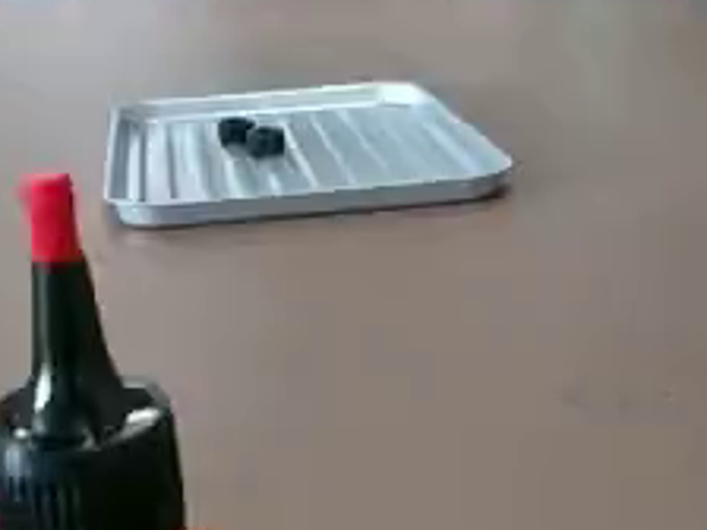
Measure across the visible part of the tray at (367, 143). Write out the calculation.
Actual size: about 20.2 cm
Edges: (106, 168), (484, 137)
Apparent size = sqrt((484 - 106)^2 + (168 - 137)^2) = 379 px
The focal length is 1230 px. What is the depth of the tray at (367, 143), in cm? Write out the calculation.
Depth = focal length * actual size / apparent size = 1230 * 20.2 / 379 = 65.6 cm
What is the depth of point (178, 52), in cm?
110.2
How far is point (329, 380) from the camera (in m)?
0.392
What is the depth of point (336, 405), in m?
0.374
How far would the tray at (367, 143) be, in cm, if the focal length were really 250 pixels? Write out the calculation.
Depth = focal length * actual size / apparent size = 250 * 20.2 / 379 = 13.3 cm
